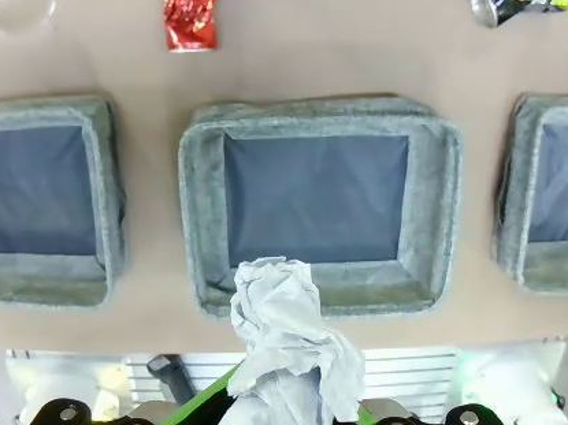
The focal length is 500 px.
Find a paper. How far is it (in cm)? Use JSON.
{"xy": [297, 379], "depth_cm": 12.0}
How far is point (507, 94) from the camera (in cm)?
50.9
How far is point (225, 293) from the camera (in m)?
0.583
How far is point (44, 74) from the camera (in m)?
0.507
